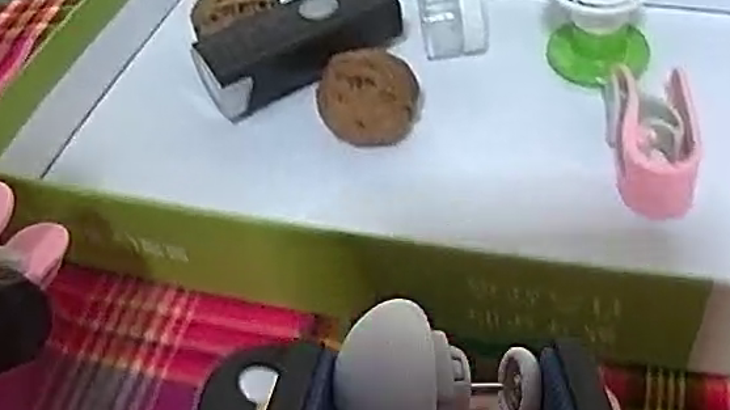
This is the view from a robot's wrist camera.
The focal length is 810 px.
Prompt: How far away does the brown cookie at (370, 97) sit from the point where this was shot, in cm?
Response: 22.4 cm

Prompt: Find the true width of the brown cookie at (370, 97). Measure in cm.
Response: 2.9 cm

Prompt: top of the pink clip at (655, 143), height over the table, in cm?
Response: 1.9 cm

